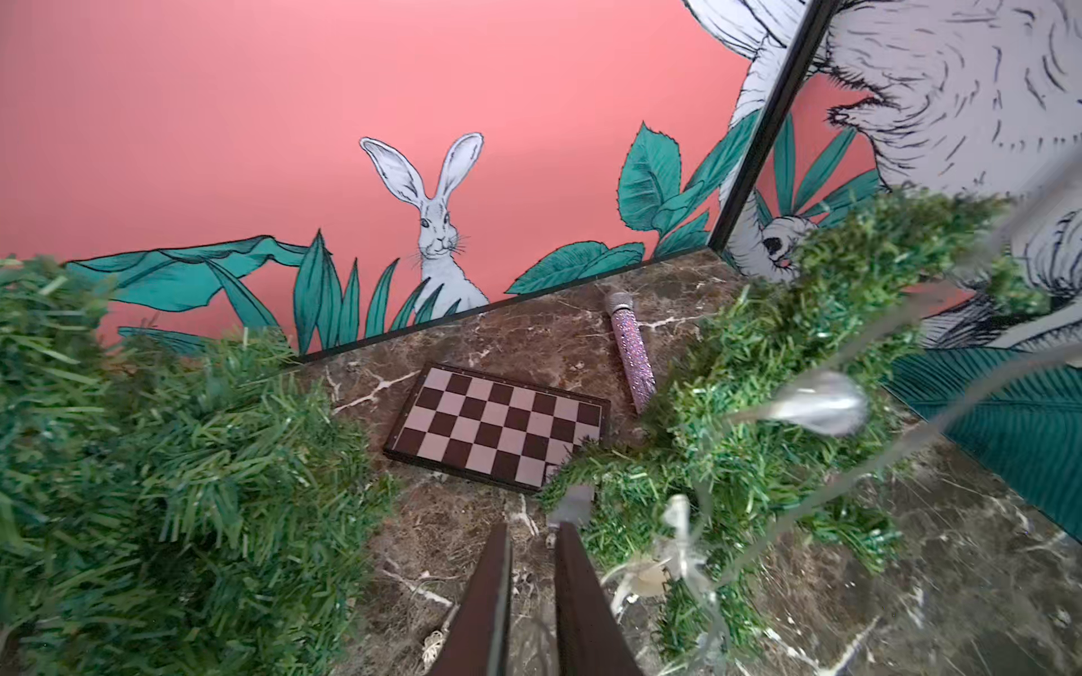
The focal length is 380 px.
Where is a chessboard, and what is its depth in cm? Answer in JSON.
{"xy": [497, 432], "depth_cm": 50.3}
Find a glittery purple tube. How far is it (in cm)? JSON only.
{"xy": [633, 351], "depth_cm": 60.8}
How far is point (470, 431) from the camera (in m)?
0.501
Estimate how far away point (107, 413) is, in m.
0.166
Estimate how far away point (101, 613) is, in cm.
15.7
